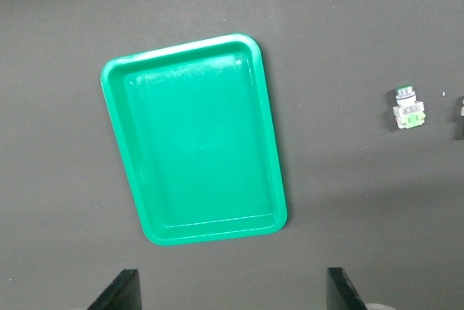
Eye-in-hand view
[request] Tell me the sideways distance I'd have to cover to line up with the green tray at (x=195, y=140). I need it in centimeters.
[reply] left: 9.3
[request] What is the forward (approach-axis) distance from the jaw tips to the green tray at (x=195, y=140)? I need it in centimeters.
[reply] 39.9
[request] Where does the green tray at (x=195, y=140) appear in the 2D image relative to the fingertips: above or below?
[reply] above
